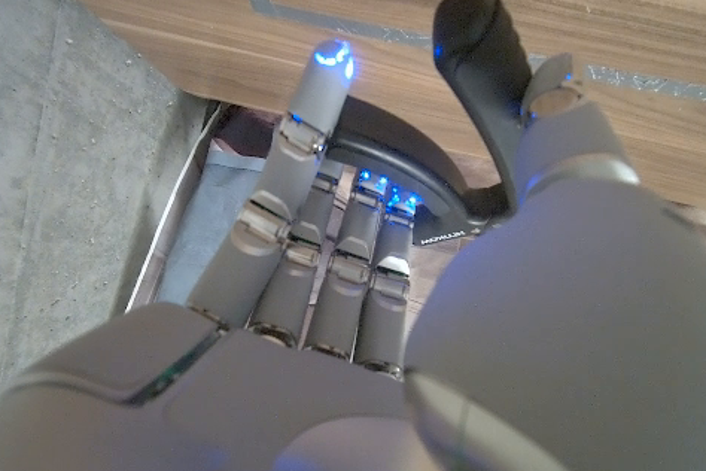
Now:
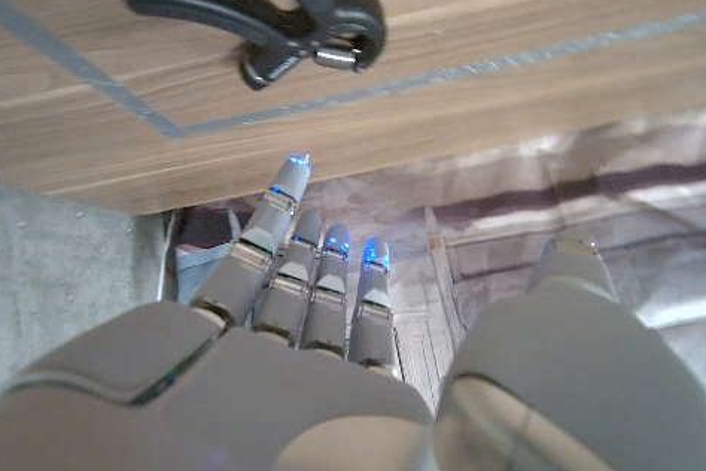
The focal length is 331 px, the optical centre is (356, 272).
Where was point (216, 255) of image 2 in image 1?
[248, 165]
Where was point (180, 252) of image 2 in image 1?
[215, 146]
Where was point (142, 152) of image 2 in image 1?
[219, 16]
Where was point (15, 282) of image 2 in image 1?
[45, 97]
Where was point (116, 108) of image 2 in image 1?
out of view
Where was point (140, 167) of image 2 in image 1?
[210, 34]
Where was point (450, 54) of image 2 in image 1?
[583, 43]
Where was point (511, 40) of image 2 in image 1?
[652, 57]
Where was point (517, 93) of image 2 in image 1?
[618, 124]
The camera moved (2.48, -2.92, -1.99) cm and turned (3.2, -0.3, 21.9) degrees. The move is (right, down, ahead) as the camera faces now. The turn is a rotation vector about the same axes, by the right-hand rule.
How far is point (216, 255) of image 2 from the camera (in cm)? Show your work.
Same point in image 1: (248, 165)
Lens distortion: small, but non-square pixels can throw off triangulation
Estimated depth ≈ 57.3 cm
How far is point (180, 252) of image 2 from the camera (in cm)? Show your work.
Same point in image 1: (215, 146)
Lens distortion: small, but non-square pixels can throw off triangulation
Estimated depth ≈ 56.2 cm
